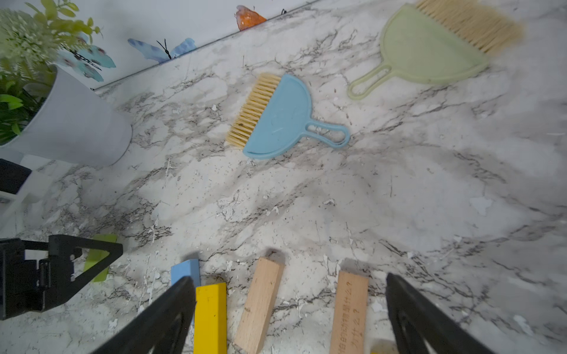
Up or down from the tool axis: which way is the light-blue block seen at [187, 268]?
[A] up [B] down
B
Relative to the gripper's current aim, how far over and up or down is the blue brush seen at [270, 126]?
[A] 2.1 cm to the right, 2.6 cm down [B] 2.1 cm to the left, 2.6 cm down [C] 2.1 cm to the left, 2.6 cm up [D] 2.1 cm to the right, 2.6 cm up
C
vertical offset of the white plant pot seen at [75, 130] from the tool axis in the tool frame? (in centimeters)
1.6 cm up
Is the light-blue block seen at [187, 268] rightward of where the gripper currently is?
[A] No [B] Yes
A
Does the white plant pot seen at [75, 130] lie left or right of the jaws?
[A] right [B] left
B
